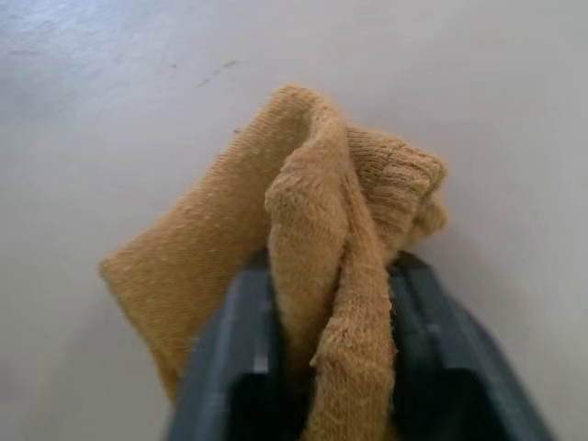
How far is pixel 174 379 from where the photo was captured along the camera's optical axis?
0.08 meters

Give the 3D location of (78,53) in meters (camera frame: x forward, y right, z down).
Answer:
(0.163, -0.096, -0.076)

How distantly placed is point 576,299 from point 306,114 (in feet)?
0.27

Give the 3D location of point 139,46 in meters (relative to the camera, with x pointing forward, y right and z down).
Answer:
(0.158, -0.066, -0.077)

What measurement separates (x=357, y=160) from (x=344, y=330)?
4.8cm

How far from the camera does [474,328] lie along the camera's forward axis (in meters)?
0.06

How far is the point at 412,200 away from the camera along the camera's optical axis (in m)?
0.08

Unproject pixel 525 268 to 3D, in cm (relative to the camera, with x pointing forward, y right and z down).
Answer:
(9.2, 6.1, 1.3)

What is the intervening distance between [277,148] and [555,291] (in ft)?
0.26

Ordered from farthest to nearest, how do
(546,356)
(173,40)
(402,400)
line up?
(173,40) → (546,356) → (402,400)

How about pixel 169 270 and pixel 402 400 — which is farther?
pixel 169 270

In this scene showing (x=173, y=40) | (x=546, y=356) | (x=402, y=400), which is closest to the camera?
(x=402, y=400)

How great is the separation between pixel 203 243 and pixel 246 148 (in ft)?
0.10

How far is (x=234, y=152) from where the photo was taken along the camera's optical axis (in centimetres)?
10.2

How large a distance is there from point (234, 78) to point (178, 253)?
8.0 cm

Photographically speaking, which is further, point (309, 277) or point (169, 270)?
point (169, 270)

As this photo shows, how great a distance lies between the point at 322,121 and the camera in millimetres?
86

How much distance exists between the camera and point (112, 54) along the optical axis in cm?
15.9

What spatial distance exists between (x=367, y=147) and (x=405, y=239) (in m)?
0.03

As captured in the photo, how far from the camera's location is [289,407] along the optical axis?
62 mm

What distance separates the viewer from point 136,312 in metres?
0.09

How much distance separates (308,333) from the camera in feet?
0.21

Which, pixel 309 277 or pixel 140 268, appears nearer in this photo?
pixel 309 277
